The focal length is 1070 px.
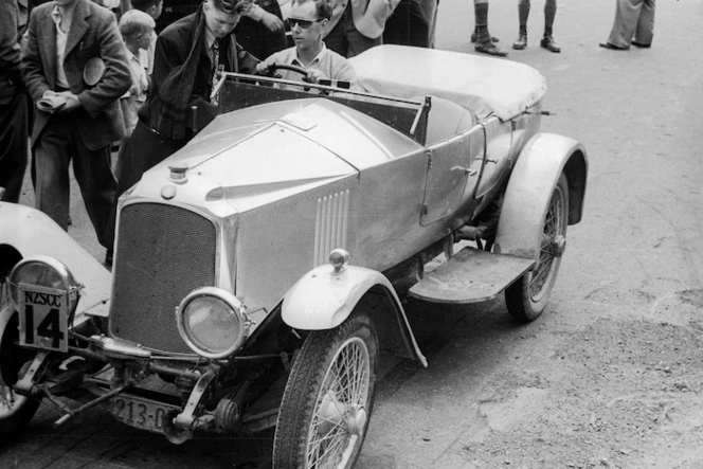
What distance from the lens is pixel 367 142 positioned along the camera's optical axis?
16.0ft

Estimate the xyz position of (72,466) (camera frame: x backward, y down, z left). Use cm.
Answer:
(-437, 95, 114)

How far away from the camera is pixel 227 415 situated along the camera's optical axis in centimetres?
390

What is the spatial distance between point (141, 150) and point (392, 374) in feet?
6.08

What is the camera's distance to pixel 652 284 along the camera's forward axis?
6711 millimetres

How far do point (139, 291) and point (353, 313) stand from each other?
2.80 ft

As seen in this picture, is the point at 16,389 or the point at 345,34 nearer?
the point at 16,389

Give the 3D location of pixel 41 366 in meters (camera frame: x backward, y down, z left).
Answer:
(-4.15, 0.51, 1.20)

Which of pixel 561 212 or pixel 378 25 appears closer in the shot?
pixel 561 212

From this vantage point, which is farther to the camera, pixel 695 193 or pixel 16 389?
pixel 695 193

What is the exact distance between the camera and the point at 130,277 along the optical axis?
4254 mm

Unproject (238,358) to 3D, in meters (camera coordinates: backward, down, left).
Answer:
(-4.03, 0.47, 0.42)

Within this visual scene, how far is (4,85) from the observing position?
6.65 meters

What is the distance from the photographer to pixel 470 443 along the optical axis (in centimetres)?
473

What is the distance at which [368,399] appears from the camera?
443 cm

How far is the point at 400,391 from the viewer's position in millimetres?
5230

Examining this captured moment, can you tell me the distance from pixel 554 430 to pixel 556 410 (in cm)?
21

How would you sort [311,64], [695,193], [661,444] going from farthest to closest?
[695,193], [311,64], [661,444]

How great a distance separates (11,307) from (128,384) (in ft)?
2.09

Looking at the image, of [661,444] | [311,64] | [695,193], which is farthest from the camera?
[695,193]

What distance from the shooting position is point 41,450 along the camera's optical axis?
176 inches

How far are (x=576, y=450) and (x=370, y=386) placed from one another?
1009 millimetres

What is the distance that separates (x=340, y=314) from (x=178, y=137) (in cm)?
213
